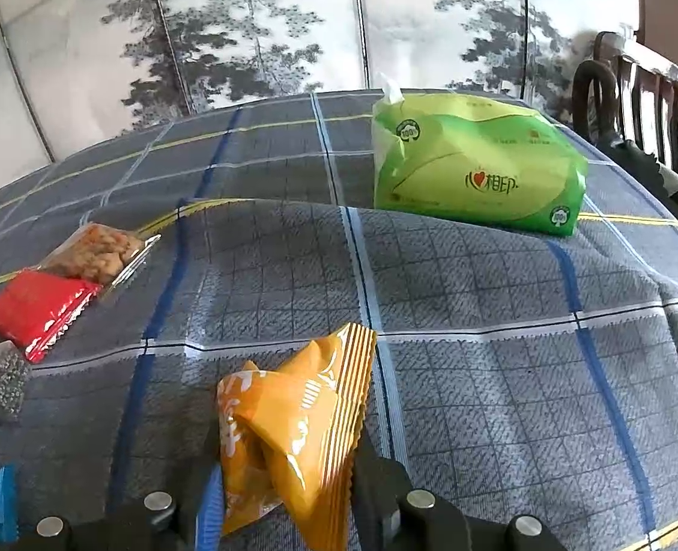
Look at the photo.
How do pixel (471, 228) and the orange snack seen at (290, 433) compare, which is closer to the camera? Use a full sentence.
Of the orange snack seen at (290, 433) and pixel (471, 228), the one nearer the lens is the orange snack seen at (290, 433).

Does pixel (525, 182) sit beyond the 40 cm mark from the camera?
No

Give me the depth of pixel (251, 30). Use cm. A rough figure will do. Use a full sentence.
From where the picture was taken, pixel (251, 30) is about 78 cm away.

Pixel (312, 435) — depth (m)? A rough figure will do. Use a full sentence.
Seen from the camera, pixel (312, 435) lies at a depth of 0.09 m.

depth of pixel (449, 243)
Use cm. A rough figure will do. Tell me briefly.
The z-distance from the camera to pixel (449, 243) is 18 cm.

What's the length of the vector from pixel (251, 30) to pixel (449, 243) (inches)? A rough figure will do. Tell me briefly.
Straight-line distance, pixel (251, 30) to pixel (449, 243): 35 in.

